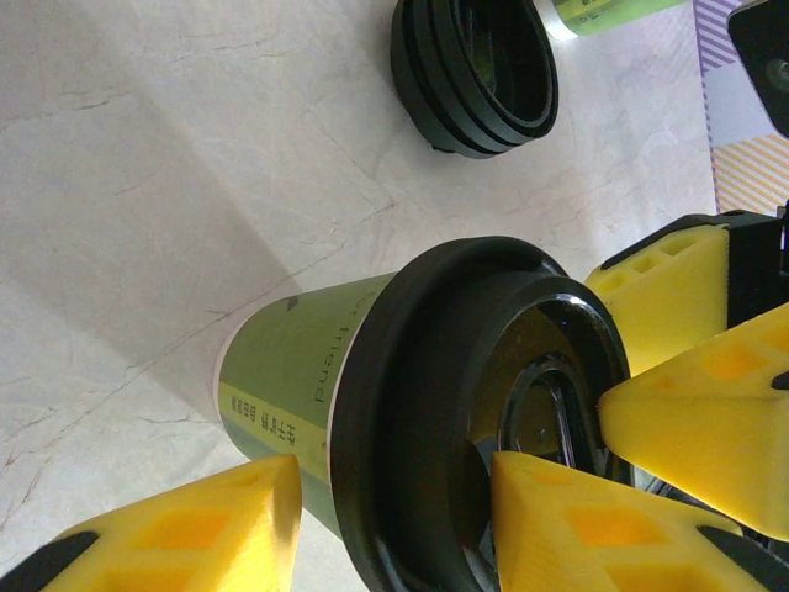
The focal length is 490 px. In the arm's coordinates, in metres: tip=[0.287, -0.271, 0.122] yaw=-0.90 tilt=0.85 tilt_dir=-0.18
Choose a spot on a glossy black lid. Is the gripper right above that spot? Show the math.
Glossy black lid: pixel (419, 407)
Spot straight below the gripper: (391, 480)
Error right in the picture ≈ -0.001 m
Error up in the picture ≈ 0.015 m
Picture right, in the arm's axes = (cos(yaw), sin(yaw)) = (cos(-0.90), sin(-0.90)) = (0.622, -0.783)
Picture up, in the arm's axes = (-sin(yaw), cos(yaw)) = (0.783, 0.622)
Move = error right * picture right + error up * picture up = -0.001 * (0.622, -0.783) + 0.015 * (0.783, 0.622) = (0.011, 0.010) m
Target = tip + move = (0.287, -0.271) + (0.011, 0.010) = (0.298, -0.261) m
Distance to move = sqrt(0.011^2 + 0.010^2) = 0.015 m
Lined up (within 0.02 m)? 0.015 < 0.02, so yes
